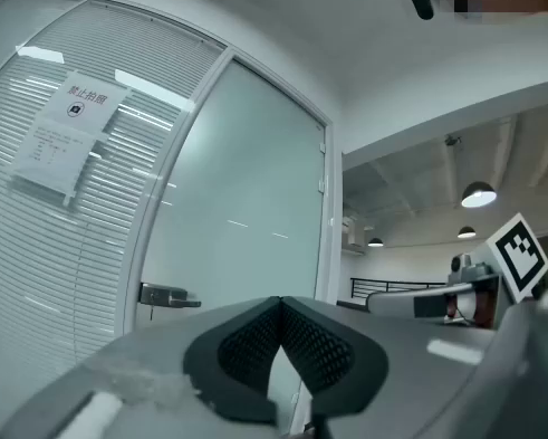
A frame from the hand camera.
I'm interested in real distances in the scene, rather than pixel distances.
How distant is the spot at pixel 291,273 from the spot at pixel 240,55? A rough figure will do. About 1.32 m.
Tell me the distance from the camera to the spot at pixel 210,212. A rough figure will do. About 0.65 m.
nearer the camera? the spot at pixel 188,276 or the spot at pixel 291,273 The spot at pixel 188,276.
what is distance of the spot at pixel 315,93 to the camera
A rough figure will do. About 1.13 m.
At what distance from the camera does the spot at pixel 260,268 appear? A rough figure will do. About 0.76 m.
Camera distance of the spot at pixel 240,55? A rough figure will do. About 0.75 m.
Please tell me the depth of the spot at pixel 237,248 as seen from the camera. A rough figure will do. About 0.71 m.
